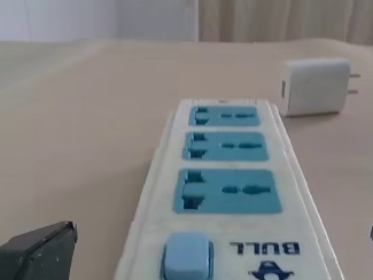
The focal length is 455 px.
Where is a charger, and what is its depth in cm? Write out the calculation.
Pixel: (315, 86)
Endpoints: (281, 88), (348, 88)
Size in pixels = 348 - 281 = 67 px
True size: about 4.8 cm
Depth = focal length * true size / size in pixels = 455 * 4.8 / 67 = 32.6 cm
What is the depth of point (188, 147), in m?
0.186
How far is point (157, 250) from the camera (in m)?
0.120
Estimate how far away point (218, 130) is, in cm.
20.5
